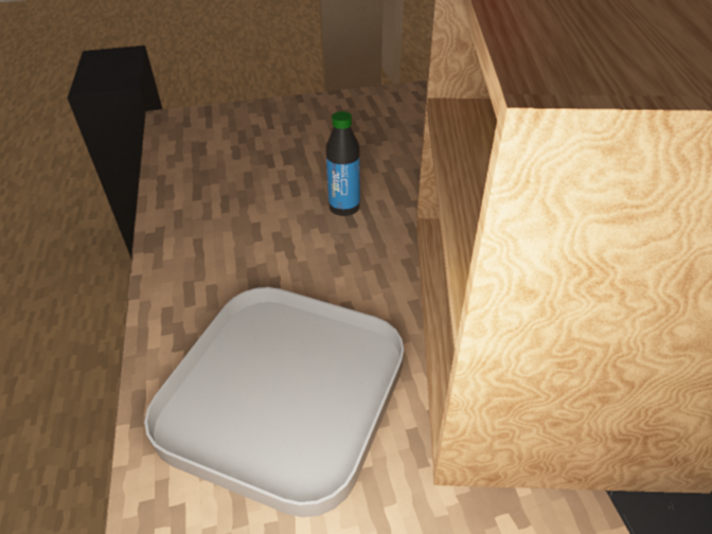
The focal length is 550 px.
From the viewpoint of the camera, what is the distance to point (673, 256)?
1.132 feet

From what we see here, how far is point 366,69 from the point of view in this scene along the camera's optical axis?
6.346 ft

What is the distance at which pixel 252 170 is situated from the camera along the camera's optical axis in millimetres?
1019

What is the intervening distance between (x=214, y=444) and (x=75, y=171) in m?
2.26

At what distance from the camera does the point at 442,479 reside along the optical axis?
0.57 metres

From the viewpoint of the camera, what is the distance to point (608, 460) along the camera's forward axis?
52.7cm

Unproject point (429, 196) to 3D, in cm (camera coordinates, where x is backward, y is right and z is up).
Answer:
(-85.0, 11.5, 11.0)

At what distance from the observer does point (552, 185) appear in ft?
1.02

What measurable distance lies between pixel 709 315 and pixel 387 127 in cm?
83.6

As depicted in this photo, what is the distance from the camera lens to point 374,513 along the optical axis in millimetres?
559

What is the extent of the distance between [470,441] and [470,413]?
0.158ft

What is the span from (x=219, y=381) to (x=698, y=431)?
0.51 meters

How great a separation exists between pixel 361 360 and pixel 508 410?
0.835ft

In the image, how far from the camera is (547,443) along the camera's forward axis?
509 millimetres

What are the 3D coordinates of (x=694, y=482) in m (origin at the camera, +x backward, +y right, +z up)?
(-0.552, 0.345, -0.220)

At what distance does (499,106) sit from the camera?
0.30 meters

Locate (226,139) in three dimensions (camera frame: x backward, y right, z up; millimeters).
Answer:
(-1101, -261, 257)
